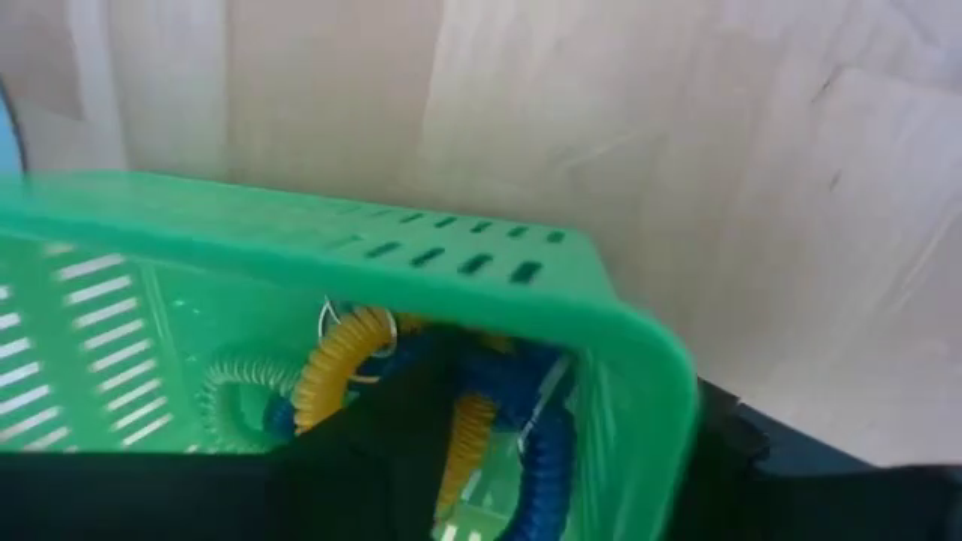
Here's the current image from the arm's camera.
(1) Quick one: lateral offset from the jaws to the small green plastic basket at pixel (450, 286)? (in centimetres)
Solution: Left: 1.4 centimetres.
